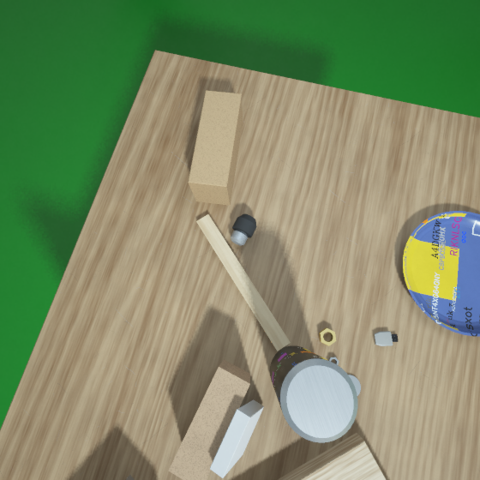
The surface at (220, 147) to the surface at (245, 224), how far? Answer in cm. 8.8
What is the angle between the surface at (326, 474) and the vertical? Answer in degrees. 90
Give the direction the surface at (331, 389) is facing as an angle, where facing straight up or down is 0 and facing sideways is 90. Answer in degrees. 0
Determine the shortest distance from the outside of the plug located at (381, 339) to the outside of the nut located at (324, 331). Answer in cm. 4.3
